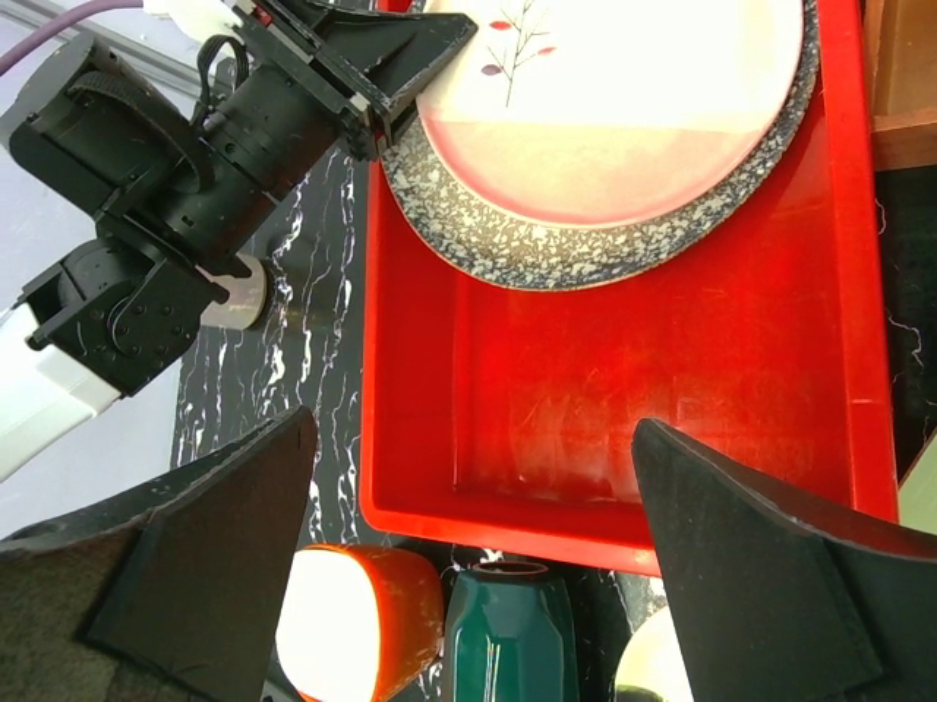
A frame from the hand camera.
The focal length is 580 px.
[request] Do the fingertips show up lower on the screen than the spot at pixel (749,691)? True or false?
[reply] False.
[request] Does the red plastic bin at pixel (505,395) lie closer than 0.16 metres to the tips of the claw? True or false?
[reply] False.
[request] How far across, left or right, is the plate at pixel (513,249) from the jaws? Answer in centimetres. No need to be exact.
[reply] Right: 3 centimetres.
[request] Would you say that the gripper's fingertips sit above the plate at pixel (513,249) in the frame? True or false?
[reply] False.
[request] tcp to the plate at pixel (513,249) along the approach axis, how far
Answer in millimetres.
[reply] 203 millimetres.
